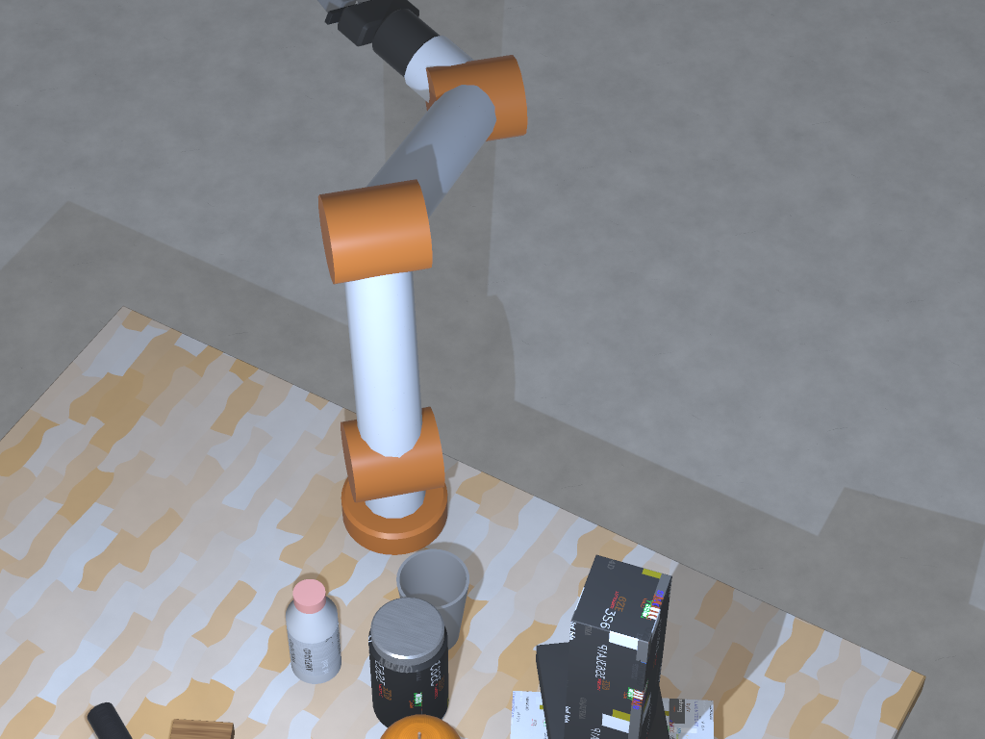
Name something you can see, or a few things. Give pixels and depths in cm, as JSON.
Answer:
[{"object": "box", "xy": [616, 651], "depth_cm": 183.3}, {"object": "cup", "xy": [437, 585], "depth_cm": 212.6}]

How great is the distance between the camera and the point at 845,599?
2.925 meters

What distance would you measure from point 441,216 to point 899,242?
2.284 feet

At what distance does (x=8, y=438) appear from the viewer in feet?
7.526

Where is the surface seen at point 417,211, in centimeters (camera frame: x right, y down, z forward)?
(-6.5, -13.9, 193.6)

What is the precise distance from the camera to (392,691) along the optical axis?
6.599 feet

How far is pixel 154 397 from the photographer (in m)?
2.330

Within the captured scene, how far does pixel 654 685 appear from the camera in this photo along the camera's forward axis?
1.943m

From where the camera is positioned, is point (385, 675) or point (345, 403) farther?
point (345, 403)

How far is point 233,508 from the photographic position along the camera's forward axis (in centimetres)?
223.8

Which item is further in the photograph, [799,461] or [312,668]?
[799,461]

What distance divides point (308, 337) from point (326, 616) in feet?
3.966

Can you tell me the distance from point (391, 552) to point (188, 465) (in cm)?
24.2

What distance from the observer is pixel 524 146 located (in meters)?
3.467

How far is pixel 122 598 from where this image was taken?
2.167 meters

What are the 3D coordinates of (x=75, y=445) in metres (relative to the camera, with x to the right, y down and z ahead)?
(-0.433, 0.078, 2.289)

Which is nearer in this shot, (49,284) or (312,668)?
(312,668)

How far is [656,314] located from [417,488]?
1161mm
